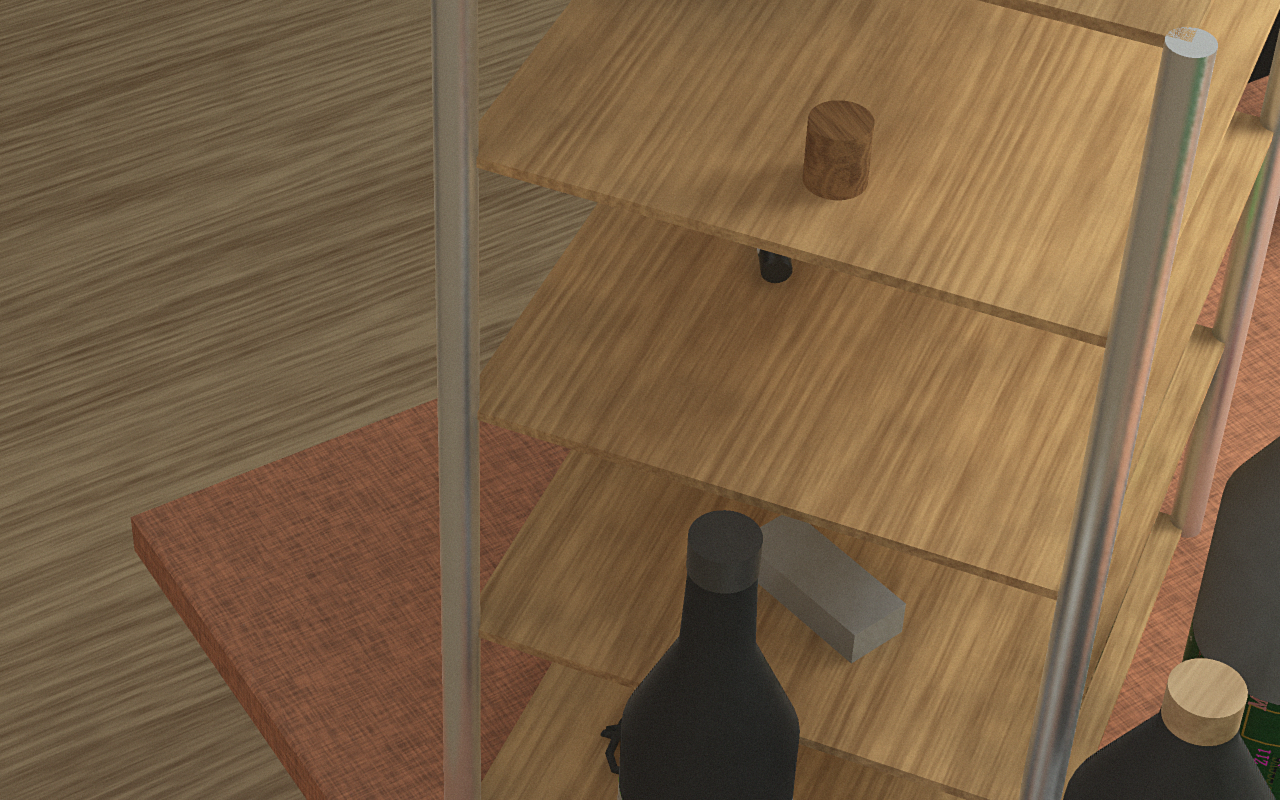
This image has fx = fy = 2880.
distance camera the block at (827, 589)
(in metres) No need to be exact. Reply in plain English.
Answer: Maybe 1.3 m.
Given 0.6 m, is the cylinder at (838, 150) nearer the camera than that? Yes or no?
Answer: No
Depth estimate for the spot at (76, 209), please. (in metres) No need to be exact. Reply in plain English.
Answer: That's 2.8 m.
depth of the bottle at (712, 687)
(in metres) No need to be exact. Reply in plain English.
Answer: About 1.2 m from the camera.
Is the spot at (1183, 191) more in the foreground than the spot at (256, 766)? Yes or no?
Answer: Yes
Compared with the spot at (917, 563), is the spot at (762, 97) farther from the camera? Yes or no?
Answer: No
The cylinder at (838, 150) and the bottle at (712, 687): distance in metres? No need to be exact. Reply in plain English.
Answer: Roughly 0.2 m.
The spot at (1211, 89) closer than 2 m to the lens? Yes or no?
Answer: Yes
